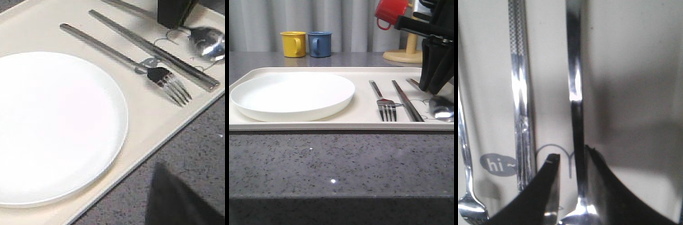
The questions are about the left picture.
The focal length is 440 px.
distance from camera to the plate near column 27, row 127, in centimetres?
40.8cm
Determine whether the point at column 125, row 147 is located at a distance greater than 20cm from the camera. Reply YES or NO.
YES
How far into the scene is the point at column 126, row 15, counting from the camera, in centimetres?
53.3cm
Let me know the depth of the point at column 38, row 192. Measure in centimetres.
36.0cm
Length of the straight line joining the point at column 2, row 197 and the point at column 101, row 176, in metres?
0.085m
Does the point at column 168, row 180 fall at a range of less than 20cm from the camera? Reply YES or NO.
YES
